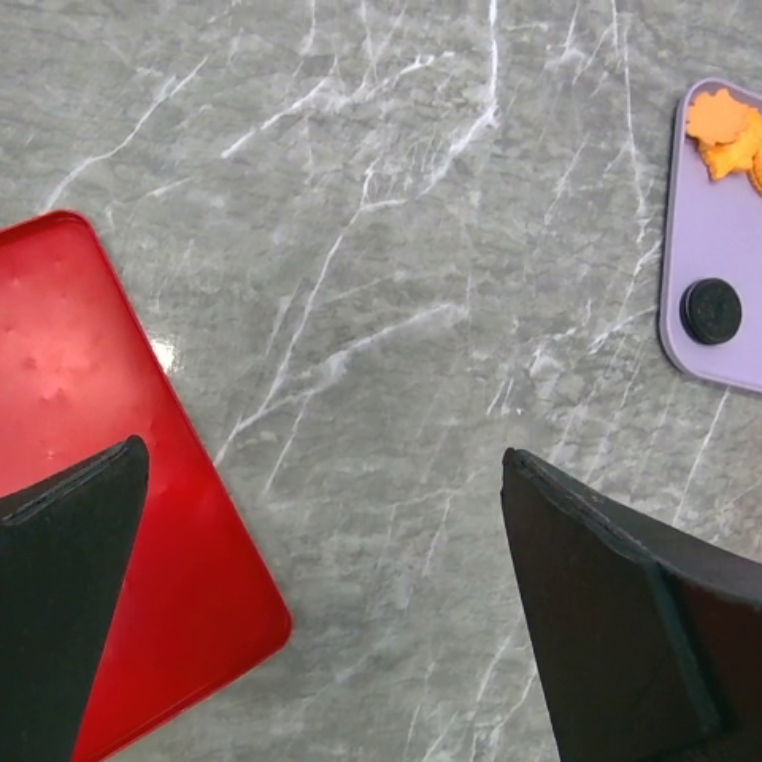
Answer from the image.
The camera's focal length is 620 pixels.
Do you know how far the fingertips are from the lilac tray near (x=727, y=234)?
Measured at the fingertips, my distance to the lilac tray near (x=727, y=234) is 431 millimetres.
